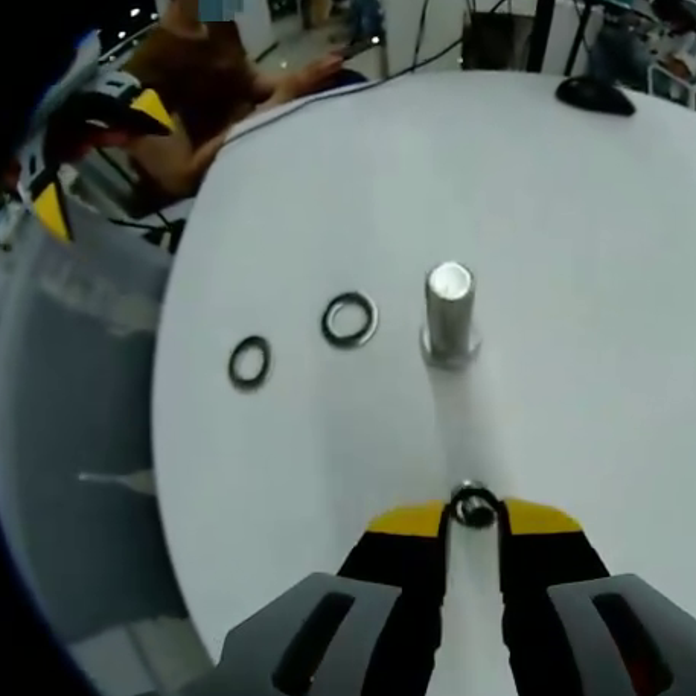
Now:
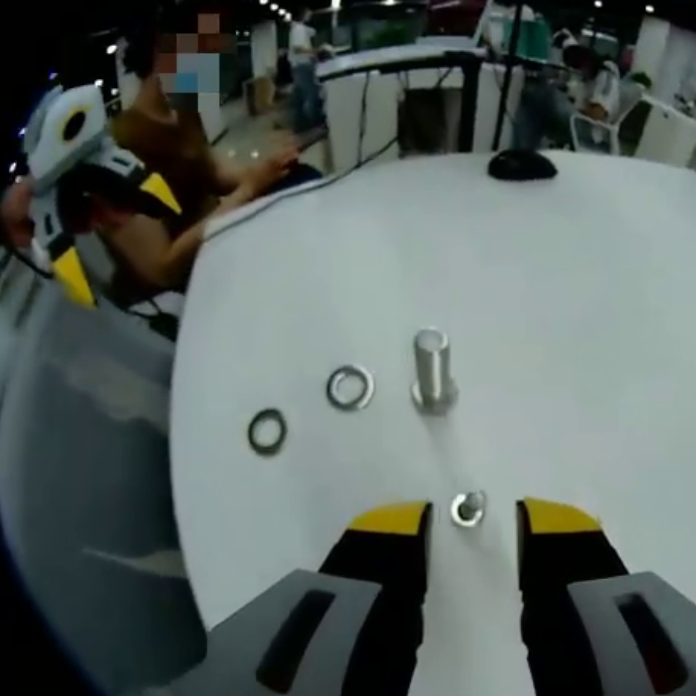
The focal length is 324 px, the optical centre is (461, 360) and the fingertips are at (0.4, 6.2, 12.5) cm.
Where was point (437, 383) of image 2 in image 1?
[452, 333]
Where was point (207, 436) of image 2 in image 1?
[190, 361]
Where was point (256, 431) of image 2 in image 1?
[237, 361]
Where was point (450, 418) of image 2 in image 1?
[462, 375]
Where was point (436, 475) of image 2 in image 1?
[436, 440]
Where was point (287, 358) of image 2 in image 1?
[284, 277]
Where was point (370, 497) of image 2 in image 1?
[361, 454]
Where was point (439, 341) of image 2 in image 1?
[460, 286]
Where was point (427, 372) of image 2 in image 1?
[440, 319]
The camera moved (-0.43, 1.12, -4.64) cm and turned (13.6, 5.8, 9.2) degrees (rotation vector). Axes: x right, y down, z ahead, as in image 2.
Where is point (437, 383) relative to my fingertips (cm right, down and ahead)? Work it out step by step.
Same point in image 1: (452, 333)
Lens distortion: small
Without the rotation = (452, 333) rotated by (-13.6, -5.8, -9.2) degrees = (421, 415)
Disparity in y = 415 - 383 = 32 px
Pixels from centre = 415 - 360 = 55 px
Depth = (focal length · move down - pixels from centre · move ahead) / disparity = (324 · 1.12 - 55 · (-4.64)) / 32 = (362.88 - (-255.2)) / 32 = 618.08 / 32 = 19.3 cm
Right of the camera = (x - centre x) · depth / focal length = (437 - 461) · 19.3 / 324 = -1.4 cm
Down from the camera = (y - centre y) · depth / focal length = (383 - 360) · 19.3 / 324 = 1.4 cm
From the fingertips = (right, down, depth) - fingertips = (-1.4, 1.4, 19.3) - (0.4, 6.2, 12.5) = (-1.8, -4.8, 6.8) cm
Between the fingers? no
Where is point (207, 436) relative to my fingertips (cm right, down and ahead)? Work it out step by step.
Same point in image 1: (190, 361)
Lens distortion: too large to triangulate
Estimated depth ≈ 19.1 cm
Right of the camera ≈ -19.9 cm
Down from the camera ≈ 6.0 cm
From the fingertips = (right, down, depth) - fingertips = (-19.9, 6.0, 19.1) - (0.4, 6.2, 12.5) = (-20.3, -0.2, 6.6) cm
Between the fingers? no
